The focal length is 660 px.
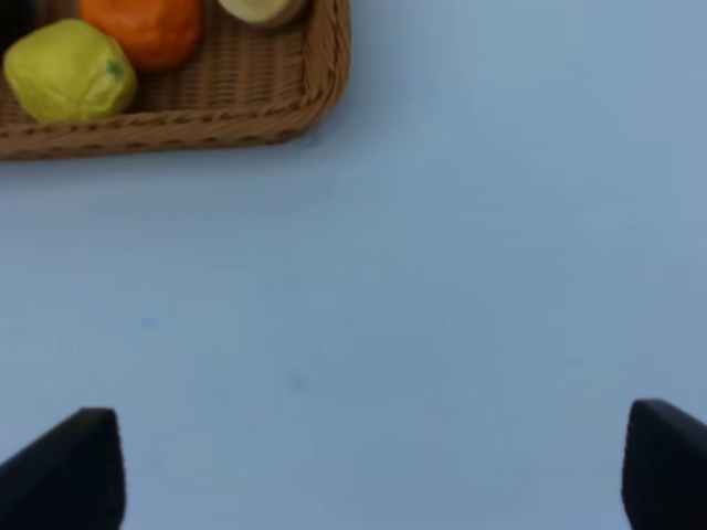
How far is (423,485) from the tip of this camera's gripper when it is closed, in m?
0.26

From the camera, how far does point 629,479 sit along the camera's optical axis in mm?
120

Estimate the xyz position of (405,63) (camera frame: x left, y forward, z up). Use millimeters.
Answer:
(-37, 457, 142)

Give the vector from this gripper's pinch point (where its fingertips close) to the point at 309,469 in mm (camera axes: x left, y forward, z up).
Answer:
(28, 247, -79)

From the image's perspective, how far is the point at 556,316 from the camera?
15.18 inches

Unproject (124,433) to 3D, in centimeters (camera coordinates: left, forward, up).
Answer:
(13.0, 38.4, -9.3)

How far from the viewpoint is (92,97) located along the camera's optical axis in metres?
0.39

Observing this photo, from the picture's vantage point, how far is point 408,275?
1.321 ft

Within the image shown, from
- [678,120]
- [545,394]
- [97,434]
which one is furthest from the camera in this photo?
[678,120]

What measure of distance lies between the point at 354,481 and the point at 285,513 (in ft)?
0.13

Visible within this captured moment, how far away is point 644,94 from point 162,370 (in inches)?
13.69

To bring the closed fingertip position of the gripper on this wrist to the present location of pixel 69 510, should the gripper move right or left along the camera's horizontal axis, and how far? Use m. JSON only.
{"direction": "left", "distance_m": 0.046}

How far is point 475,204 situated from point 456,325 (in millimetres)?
79

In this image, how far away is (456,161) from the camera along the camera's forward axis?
1.403 feet

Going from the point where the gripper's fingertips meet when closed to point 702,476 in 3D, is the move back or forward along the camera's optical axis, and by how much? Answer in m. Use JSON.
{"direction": "back", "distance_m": 0.022}

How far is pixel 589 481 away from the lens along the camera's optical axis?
1.153 ft

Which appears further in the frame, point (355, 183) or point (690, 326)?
point (355, 183)

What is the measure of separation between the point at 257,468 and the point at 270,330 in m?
0.08

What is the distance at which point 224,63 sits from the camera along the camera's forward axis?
0.46m

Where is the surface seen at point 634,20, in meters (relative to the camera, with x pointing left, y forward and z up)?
(-0.191, 0.453, 0.168)

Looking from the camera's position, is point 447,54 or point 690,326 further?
point 447,54

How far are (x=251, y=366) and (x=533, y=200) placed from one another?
0.20m

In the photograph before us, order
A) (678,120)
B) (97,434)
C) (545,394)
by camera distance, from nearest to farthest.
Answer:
1. (97,434)
2. (545,394)
3. (678,120)

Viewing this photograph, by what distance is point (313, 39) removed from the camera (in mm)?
432

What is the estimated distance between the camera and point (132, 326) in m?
0.41

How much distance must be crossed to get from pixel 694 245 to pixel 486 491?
18.8cm

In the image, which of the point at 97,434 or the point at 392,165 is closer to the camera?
the point at 97,434
